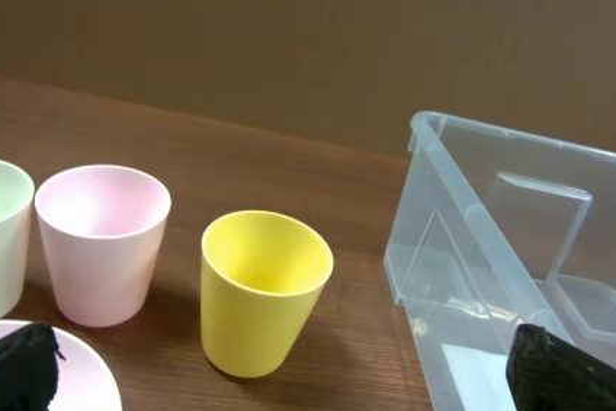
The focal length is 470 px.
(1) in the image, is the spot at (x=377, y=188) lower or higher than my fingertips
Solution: The spot at (x=377, y=188) is higher in the image.
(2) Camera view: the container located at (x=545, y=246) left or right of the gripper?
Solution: The answer is right.
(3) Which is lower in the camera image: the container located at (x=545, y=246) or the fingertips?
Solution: The fingertips are lower in the camera image.
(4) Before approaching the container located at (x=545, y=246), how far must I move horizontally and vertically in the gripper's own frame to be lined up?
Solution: It's 24.1 centimeters right and 17.4 centimeters down in the gripper's frame.
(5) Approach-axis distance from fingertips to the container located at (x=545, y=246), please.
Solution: 29.4 centimeters in the pointing direction.
